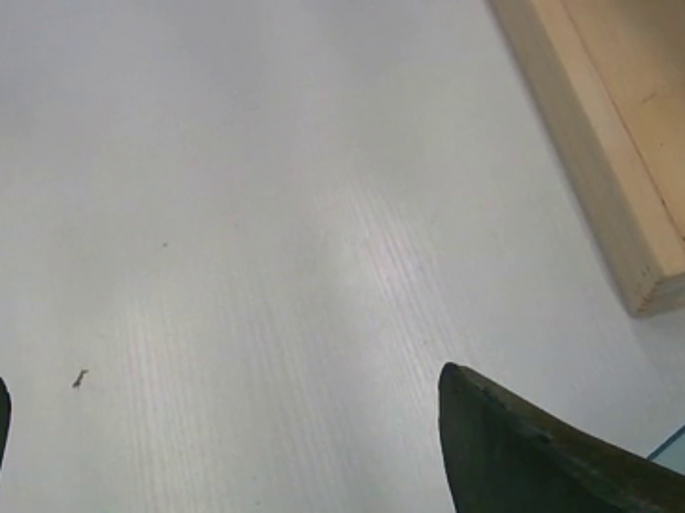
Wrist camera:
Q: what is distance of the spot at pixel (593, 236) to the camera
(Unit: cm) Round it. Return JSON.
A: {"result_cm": 41}
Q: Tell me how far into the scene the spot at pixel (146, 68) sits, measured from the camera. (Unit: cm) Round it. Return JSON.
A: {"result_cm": 50}
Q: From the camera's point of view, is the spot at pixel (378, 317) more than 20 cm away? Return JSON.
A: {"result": true}
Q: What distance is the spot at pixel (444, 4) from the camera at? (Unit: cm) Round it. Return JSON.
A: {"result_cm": 49}
